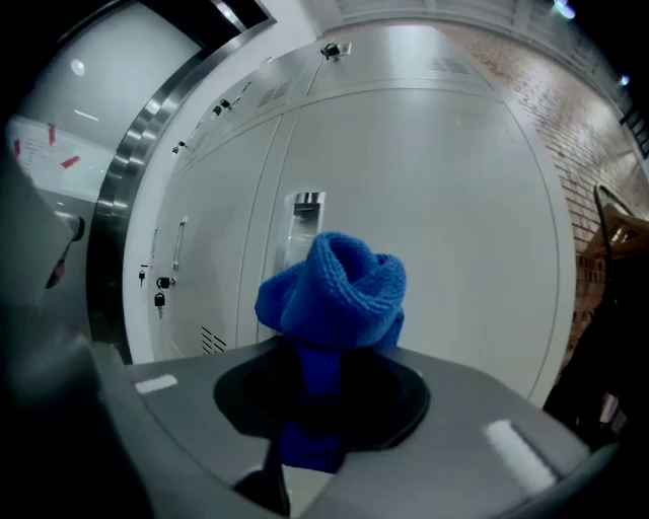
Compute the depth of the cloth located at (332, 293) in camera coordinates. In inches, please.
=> 2.2 inches
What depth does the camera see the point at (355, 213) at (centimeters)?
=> 11.3 centimeters
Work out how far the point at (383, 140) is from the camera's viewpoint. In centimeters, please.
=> 11.1 centimeters
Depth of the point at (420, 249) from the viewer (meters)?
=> 0.093 meters
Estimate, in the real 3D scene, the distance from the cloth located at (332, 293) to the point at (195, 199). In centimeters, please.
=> 33.4 centimeters
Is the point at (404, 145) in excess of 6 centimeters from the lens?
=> yes
